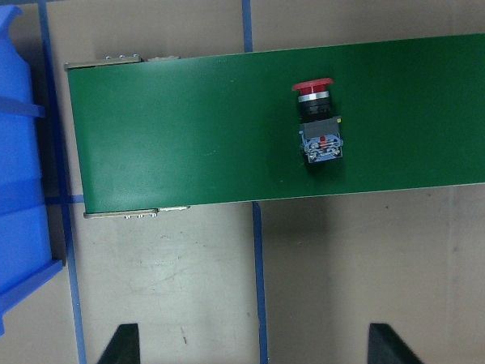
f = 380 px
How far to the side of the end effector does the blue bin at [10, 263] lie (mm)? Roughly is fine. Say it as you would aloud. two hundred thirty-six millimetres left
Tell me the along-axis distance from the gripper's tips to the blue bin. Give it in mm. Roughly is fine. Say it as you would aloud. two hundred nineteen millimetres
